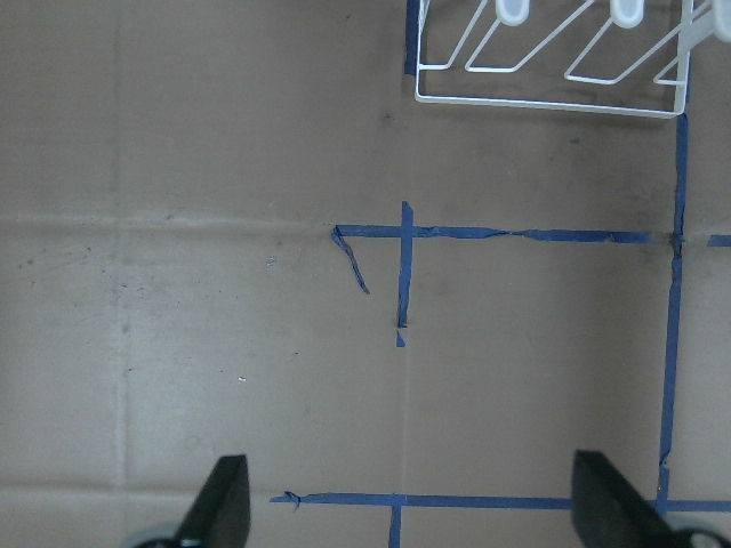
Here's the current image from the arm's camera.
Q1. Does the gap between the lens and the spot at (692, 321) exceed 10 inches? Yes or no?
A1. yes

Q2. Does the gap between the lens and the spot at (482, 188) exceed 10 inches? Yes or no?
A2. yes

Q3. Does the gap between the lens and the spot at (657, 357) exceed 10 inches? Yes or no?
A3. yes

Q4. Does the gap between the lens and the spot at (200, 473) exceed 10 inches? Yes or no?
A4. yes

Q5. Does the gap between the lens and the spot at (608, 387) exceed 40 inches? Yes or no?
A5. no

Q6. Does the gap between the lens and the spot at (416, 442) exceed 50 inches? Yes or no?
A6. no

